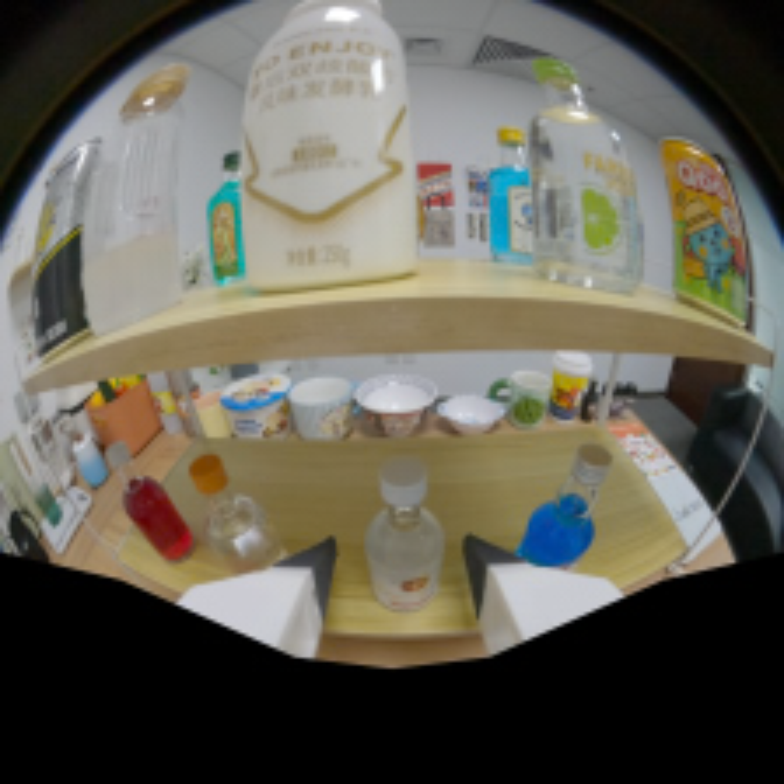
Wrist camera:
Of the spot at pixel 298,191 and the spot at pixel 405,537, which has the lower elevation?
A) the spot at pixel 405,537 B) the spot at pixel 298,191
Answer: A)
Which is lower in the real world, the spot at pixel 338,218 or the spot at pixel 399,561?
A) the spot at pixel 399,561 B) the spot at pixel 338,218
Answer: A)
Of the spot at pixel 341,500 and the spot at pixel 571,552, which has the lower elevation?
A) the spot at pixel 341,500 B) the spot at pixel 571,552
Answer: A)
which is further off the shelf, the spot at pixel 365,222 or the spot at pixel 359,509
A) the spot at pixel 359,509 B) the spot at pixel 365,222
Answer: B)
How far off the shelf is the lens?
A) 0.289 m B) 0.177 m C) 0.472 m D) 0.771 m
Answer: B)
